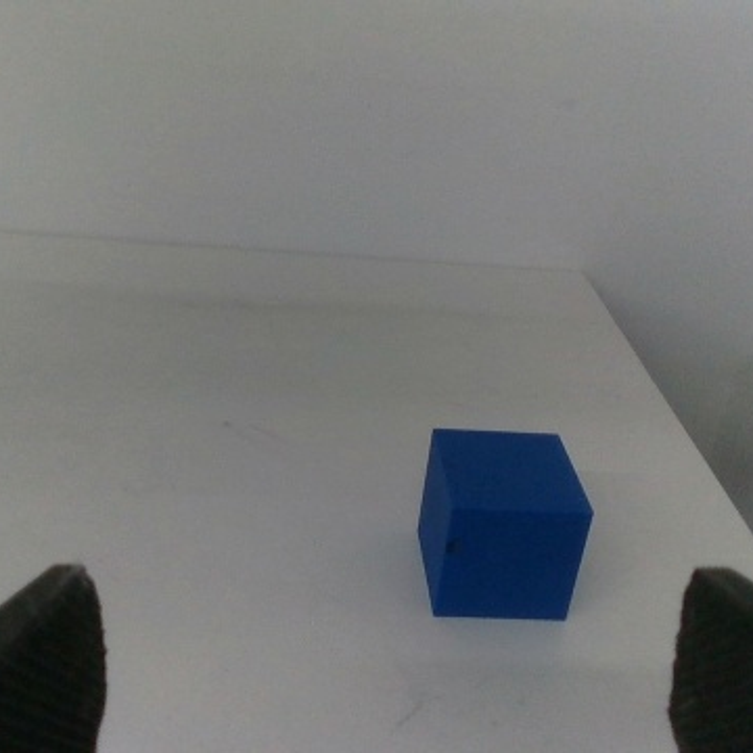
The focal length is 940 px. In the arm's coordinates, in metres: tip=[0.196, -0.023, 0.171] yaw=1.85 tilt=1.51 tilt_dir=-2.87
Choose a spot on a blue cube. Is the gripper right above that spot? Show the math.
Blue cube: at (505, 521)
Spot straight below the gripper: below the image
Offset right in the image: about 0.054 m
Offset up in the image: about 0.181 m
Image right, in the arm's axes = (cos(yaw), sin(yaw)) = (cos(1.85), sin(1.85)) = (-0.276, 0.961)
Image up, in the arm's axes = (-sin(yaw), cos(yaw)) = (-0.961, -0.276)
Move = offset right * image right + offset up * image up = 0.054 * (-0.276, 0.961) + 0.181 * (-0.961, -0.276) = (-0.189, 0.002) m
Target = tip + move = (0.196, -0.023) + (-0.189, 0.002) = (0.007, -0.021) m
Distance to move = sqrt((-0.189)^2 + 0.002^2) = 0.189 m
Lined up (within 0.02 m)? 0.189 >= 0.02, so no
